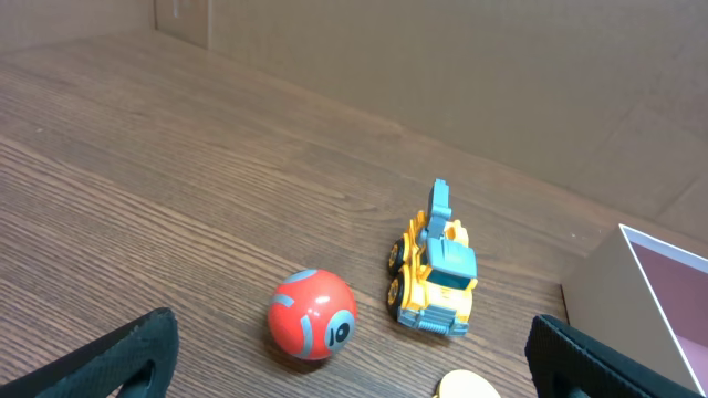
[request] For alignment with the yellow toy vehicle located at (431, 260), is a left correction of the hand required?
[reply] nope
[request] Quick check: fingertips to the yellow toy vehicle located at (431, 260), along the approach axis, how far? Give it in centimetres. Number only.
[reply] 15.2
